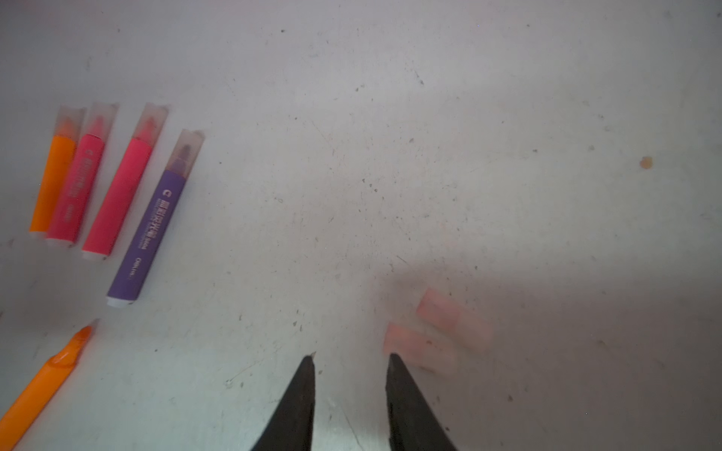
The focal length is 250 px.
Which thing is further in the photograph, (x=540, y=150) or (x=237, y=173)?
(x=237, y=173)

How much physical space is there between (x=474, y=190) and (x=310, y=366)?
14.1 centimetres

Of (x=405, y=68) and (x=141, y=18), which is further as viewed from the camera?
(x=141, y=18)

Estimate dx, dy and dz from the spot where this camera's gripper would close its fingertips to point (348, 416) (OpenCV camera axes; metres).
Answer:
(-0.001, 0.049, 0.046)

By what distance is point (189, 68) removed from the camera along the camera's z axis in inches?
10.19

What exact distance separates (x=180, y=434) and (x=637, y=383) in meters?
0.25

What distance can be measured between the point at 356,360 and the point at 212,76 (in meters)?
0.27

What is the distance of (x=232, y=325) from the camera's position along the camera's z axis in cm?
17.0

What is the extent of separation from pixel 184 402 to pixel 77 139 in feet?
0.88

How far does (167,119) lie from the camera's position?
0.24 meters

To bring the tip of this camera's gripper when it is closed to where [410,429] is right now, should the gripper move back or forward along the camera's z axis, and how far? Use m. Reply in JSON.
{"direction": "back", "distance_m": 0.033}

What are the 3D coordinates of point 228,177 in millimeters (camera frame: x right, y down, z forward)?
(-99, -36, 208)

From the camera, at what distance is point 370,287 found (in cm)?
16.0

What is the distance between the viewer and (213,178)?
211 mm

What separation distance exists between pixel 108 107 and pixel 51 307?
0.611 feet

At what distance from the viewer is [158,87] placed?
0.26 metres

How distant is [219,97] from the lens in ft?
0.78

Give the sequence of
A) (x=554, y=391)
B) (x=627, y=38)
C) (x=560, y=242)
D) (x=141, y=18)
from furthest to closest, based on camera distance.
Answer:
(x=141, y=18) > (x=627, y=38) > (x=560, y=242) > (x=554, y=391)

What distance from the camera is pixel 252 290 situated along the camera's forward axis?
0.17 metres

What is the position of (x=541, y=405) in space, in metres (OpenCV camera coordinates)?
(0.096, 0.084, 0.126)

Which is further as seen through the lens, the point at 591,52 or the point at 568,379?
the point at 591,52

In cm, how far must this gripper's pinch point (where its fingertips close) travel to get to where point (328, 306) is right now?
6.8

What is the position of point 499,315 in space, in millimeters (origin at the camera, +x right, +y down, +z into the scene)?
(85, 47, 142)

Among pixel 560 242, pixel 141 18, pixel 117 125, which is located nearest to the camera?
pixel 560 242

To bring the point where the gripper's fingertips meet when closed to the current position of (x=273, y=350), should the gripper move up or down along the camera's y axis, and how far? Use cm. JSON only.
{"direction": "down", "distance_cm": 2.3}

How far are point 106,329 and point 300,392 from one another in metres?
0.20

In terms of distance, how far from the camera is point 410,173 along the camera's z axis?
17.9 centimetres
